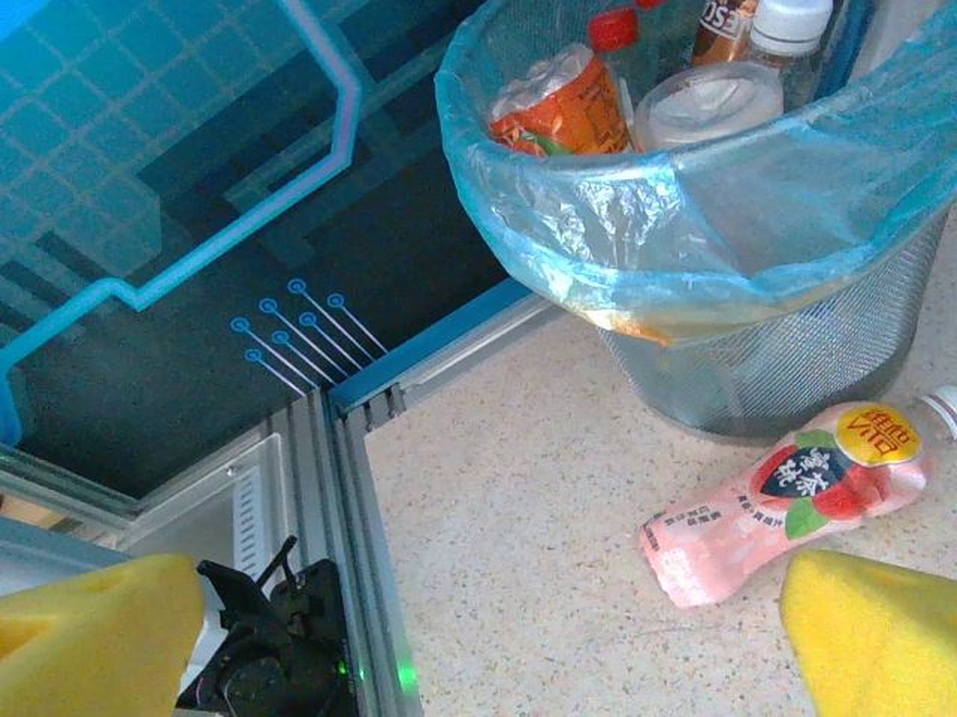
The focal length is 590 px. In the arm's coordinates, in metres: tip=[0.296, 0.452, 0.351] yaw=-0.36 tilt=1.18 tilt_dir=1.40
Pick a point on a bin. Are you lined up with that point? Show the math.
Bin: pixel (808, 359)
Where the gripper would land if it went straight down: below the image
Gap right in the image ≈ 0.099 m
Gap up in the image ≈ 0.178 m
Image right, in the arm's axes = (cos(yaw), sin(yaw)) = (cos(-0.36), sin(-0.36)) = (0.936, -0.352)
Image up, in the arm's axes = (-sin(yaw), cos(yaw)) = (0.352, 0.936)
Move = gap right × image right + gap up × image up = 0.099 × (0.936, -0.352) + 0.178 × (0.352, 0.936) = (0.155, 0.132) m
Goal = tip + move = (0.296, 0.452) + (0.155, 0.132) = (0.451, 0.584) m
Distance to move = √(0.155² + 0.132²) = 0.204 m
Lined up (within 0.02 m)? 0.204 ≥ 0.02, so no
